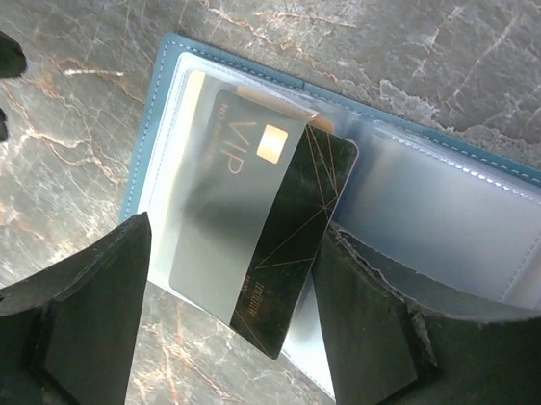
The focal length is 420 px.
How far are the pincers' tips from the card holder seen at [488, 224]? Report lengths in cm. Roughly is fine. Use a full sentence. The gap between the jaw tips and the card holder seen at [488, 224] is about 8 centimetres.
